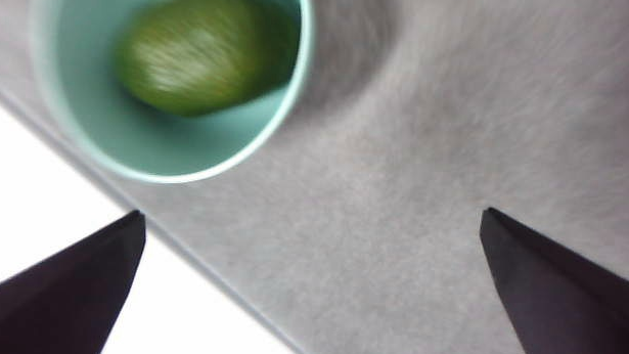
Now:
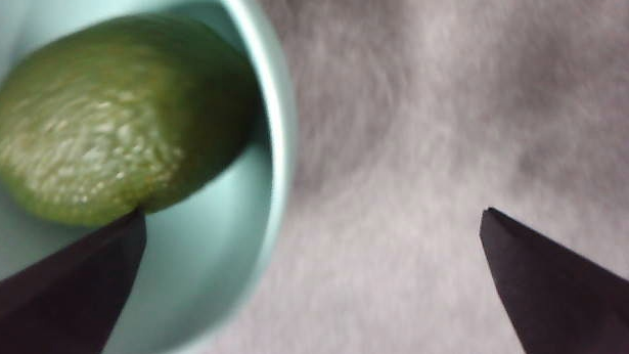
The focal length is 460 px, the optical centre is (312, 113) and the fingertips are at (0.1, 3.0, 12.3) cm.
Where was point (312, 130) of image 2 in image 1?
[322, 64]
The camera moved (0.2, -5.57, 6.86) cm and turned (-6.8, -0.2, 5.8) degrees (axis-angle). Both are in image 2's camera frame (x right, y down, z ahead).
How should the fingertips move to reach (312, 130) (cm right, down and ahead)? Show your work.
Same point in image 1: (322, 64)
Lens distortion: small
Corrected for the turn = (322, 64) rotated by (6.8, 0.2, -5.8) degrees = (316, 7)
Disparity in y = 7 - 130 = -123 px
Pixels from centre = 7 - 113 = -106 px
Depth = (focal length × move down - pixels from centre × move ahead) / disparity = (460 × (-5.57) - (-106) × 6.86) / (-123) = (-2562.2 - (-727.16)) / (-123) = -1835.04 / (-123) = 14.9 cm
Right of the camera = (x - centre x) × depth / focal length = (312 - 312) × 14.9 / 460 = 0.0 cm
Down from the camera = (y - centre y) × depth / focal length = (130 - 113) × 14.9 / 460 = 0.6 cm
From the fingertips = (right, down, depth) - fingertips = (0.0, 0.6, 14.9) - (0.1, 3.0, 12.3) = (-0.1, -2.4, 2.6) cm
Would the fingertips close on that exact spot? no
